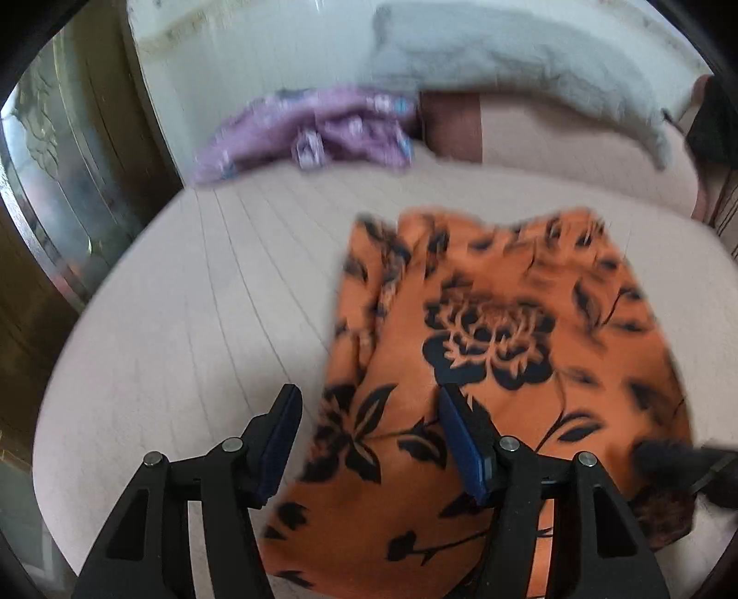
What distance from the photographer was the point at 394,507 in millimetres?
88

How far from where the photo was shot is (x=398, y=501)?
9.0 cm

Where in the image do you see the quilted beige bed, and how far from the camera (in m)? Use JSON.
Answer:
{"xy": [193, 295], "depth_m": 0.258}

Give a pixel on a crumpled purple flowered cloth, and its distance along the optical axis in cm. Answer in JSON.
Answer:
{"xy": [318, 124], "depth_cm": 34.7}

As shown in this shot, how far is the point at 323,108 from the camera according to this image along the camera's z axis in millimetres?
323

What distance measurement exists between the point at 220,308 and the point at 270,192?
0.224 metres

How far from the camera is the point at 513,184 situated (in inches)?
13.87

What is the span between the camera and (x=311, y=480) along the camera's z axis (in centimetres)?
10.1

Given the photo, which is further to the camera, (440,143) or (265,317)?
(440,143)

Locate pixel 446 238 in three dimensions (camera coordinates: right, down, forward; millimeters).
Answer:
(54, -53, 184)

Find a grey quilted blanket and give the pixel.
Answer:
(507, 60)

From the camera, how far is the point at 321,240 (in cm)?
28.3

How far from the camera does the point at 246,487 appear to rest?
0.063 metres

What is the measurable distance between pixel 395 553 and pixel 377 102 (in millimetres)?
465

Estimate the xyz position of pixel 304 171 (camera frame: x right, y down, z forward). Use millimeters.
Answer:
(-101, -231, 402)

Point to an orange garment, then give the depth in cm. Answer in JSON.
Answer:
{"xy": [502, 349], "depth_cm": 12.8}

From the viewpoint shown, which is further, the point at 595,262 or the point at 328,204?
the point at 328,204

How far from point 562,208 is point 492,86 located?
9.33 inches

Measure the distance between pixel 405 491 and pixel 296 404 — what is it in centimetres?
5.6

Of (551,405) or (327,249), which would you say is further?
(327,249)

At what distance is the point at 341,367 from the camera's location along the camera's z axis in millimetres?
154
